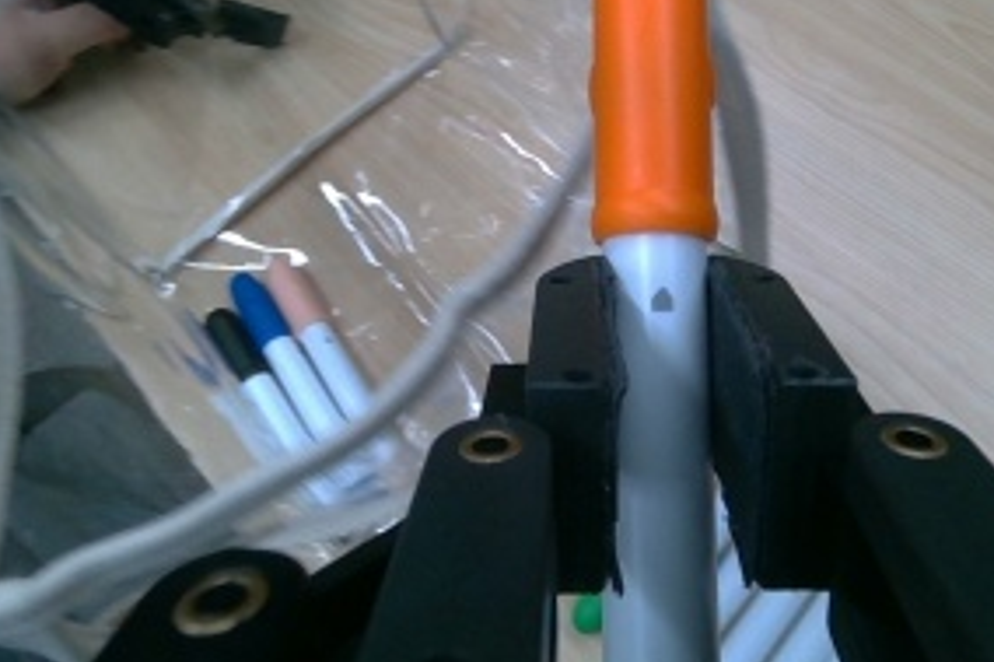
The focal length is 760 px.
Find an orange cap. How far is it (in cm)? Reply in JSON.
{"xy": [649, 26], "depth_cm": 11.9}
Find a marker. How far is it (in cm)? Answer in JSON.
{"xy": [288, 281], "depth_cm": 36.3}
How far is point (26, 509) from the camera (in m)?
0.35
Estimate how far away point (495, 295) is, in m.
0.36
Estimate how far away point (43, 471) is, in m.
0.41
